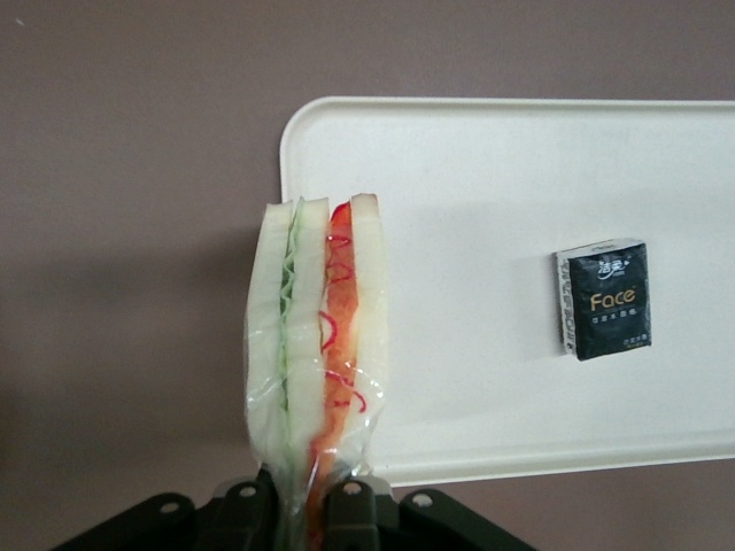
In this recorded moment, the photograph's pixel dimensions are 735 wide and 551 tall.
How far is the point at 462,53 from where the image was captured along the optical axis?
0.922 ft

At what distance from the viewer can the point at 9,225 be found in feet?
0.892

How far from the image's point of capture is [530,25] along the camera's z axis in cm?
28.2

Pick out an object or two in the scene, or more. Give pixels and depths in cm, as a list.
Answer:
- sandwich (317, 356): 15.2 cm

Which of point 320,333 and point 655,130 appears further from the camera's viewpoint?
point 655,130

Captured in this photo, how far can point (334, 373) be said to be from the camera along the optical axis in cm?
14.9

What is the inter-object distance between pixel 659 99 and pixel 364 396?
0.297m

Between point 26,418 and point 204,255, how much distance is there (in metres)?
0.163

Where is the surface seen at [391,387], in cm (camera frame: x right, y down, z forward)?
(1.5, 7.5, 31.6)

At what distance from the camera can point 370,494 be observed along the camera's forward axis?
0.372 ft

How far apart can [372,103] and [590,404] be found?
27.1 centimetres

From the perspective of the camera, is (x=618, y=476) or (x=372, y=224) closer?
(x=372, y=224)

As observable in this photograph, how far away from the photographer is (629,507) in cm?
36.0

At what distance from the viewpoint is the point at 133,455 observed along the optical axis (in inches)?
12.12

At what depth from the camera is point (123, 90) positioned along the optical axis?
265 millimetres

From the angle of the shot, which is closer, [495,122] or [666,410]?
[495,122]

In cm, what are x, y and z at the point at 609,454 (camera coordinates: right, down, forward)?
(18.7, 13.5, 34.6)

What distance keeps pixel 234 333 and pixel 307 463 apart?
0.179m
